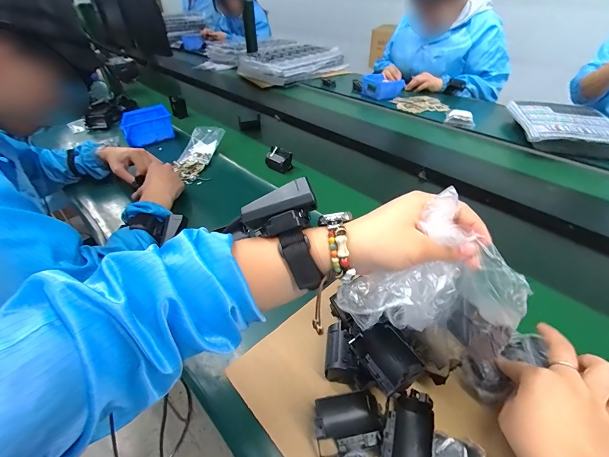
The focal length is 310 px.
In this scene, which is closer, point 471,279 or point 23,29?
point 471,279

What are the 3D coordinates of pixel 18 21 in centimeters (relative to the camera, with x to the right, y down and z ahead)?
(-37.8, -27.4, 40.4)

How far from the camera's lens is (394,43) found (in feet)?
4.789

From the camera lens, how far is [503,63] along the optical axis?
1239 mm

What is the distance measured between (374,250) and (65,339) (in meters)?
0.240

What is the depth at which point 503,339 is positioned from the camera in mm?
274

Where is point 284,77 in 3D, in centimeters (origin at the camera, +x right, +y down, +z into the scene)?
(-8.6, -64.7, 131.0)

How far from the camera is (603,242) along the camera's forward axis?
58.6cm

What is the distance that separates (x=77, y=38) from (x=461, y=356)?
73.7 centimetres

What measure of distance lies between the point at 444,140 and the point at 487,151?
13.5 centimetres

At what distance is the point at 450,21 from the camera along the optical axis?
4.369 ft

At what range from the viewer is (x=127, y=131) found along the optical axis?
0.853m

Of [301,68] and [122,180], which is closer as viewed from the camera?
[122,180]

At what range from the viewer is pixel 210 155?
806 mm

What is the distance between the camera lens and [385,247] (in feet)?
0.860

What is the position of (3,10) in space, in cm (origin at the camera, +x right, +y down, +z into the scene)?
(-38.0, -27.5, 38.5)

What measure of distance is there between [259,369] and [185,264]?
0.705 ft

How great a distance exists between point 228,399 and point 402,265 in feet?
0.923

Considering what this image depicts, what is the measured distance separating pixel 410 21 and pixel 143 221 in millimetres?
1412

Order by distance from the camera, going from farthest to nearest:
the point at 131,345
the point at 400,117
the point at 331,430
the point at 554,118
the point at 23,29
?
1. the point at 400,117
2. the point at 554,118
3. the point at 23,29
4. the point at 331,430
5. the point at 131,345

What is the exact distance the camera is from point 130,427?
0.976 meters

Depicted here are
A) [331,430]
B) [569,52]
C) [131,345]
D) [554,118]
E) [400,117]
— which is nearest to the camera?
[131,345]

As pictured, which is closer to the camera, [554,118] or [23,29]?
[23,29]
